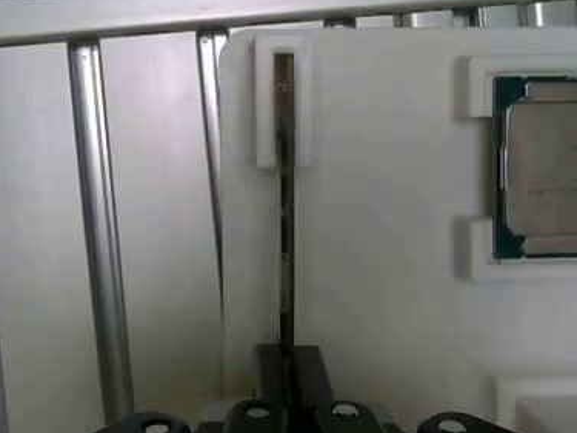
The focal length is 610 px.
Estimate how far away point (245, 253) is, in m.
0.180
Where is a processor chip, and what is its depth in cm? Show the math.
Location: (571, 136)
Edge pixels: (572, 77), (572, 256)
Size in pixels = 256 − 77 = 179 px
Real size ≈ 5.1 cm
Distance = focal length × real size / size in pixels = 610 × 5.1 / 179 = 17.4 cm
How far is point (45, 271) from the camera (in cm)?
18.5
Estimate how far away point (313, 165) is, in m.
0.180
